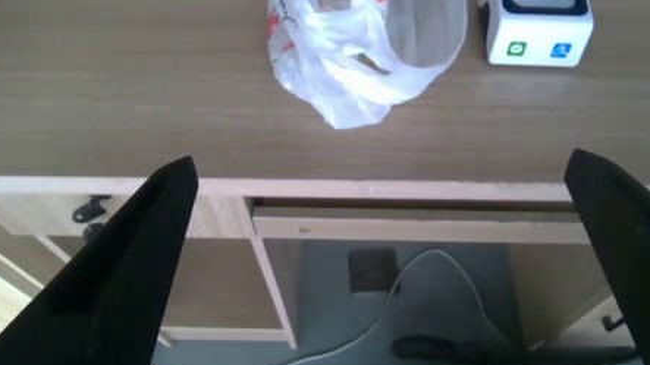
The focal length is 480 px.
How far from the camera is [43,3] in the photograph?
0.59m

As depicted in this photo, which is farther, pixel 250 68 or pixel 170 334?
pixel 170 334

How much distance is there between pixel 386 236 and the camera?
0.57 m

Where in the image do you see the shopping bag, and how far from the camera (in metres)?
(364, 13), 0.378 metres

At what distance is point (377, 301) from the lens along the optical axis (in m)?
1.11

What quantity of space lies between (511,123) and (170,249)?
1.406 feet

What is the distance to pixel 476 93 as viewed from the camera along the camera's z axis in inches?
19.65

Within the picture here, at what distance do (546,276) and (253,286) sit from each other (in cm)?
59.1

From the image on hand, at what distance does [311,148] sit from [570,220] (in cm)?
29.7

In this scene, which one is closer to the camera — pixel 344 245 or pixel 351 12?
pixel 351 12

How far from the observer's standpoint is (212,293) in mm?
1009

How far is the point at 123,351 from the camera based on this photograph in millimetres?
90

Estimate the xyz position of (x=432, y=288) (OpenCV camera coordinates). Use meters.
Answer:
(0.250, 0.248, 1.119)

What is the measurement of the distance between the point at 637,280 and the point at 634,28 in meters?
0.58

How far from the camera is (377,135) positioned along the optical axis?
1.534ft

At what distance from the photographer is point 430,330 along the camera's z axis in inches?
41.96

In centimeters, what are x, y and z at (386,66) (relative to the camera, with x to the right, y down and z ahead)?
(5.1, -9.5, 40.0)

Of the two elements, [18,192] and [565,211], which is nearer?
[18,192]
